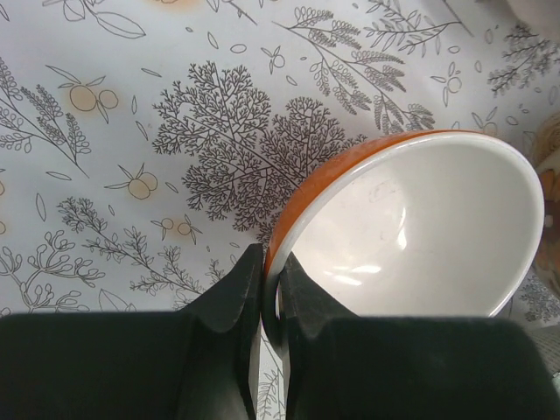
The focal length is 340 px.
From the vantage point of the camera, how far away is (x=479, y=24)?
0.579 feet

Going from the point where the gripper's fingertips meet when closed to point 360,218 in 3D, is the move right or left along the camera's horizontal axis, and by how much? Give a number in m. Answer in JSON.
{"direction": "right", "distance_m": 0.044}

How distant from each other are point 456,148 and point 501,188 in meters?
0.03

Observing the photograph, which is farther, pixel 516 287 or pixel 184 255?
pixel 184 255

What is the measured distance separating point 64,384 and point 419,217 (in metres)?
0.16

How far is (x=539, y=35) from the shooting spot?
0.604ft

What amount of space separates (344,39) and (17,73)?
14.9 centimetres

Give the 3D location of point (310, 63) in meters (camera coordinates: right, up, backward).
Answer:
(0.018, 0.073, -0.168)

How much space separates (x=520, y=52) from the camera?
0.18 m

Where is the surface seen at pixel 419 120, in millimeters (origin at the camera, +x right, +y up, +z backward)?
(80, 51, -186)

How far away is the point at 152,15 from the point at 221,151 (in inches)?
2.63

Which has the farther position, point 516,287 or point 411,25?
point 411,25

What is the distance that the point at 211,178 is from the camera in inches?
6.93

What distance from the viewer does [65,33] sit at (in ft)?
0.48

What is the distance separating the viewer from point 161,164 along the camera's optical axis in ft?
0.56

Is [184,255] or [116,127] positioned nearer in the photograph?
[116,127]

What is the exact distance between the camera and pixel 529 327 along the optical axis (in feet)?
0.82

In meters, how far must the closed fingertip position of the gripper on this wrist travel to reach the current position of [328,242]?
0.04

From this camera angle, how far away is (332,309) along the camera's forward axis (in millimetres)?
81

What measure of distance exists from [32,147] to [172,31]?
8.4 centimetres

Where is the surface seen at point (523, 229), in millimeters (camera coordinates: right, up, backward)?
(101, -7, -136)

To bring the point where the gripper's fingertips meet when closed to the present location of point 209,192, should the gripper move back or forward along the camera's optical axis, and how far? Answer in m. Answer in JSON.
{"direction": "forward", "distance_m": 0.029}

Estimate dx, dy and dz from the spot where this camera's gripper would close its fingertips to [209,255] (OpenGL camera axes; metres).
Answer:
(-0.033, -0.005, -0.039)

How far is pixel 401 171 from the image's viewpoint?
157mm

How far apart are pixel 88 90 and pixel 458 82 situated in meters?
0.19
